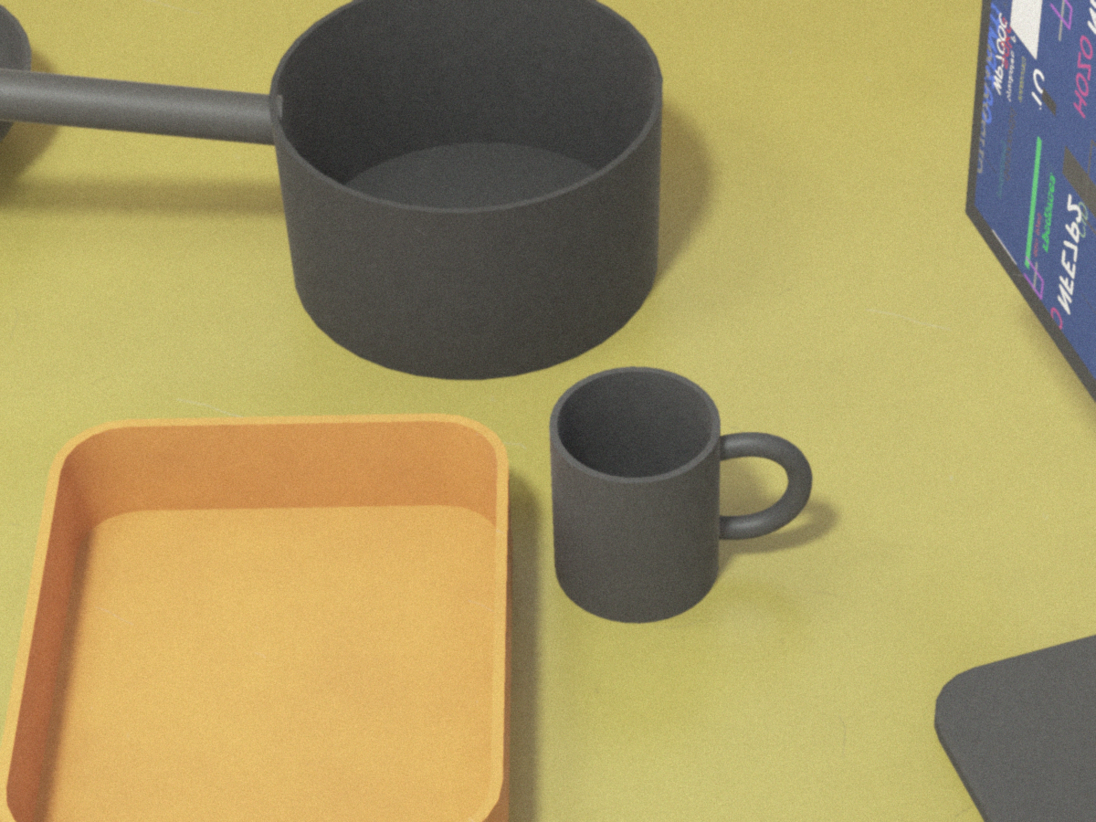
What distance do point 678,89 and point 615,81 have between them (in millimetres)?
100

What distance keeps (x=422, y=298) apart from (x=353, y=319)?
0.043 metres

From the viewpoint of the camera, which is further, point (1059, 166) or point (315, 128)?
point (315, 128)

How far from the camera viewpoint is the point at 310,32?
4.483ft

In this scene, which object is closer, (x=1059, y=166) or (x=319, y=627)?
(x=1059, y=166)

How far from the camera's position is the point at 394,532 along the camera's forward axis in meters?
1.266

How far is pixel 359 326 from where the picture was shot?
1.336 m

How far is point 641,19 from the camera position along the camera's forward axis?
5.016ft

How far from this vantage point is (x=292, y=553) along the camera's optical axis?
125.9 cm

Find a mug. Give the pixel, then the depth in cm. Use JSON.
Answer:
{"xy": [658, 520], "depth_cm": 119.1}

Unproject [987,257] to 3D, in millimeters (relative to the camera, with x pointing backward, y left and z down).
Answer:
(-1388, -197, -69)

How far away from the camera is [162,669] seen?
1.214 m

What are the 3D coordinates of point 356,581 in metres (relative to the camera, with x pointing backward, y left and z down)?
(-1.246, 0.077, 0.068)

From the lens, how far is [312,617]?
1.232m

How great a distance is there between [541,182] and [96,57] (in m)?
0.245

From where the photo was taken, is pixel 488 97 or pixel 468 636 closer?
pixel 468 636

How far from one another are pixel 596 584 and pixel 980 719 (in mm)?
159

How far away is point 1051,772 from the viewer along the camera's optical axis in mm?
1153
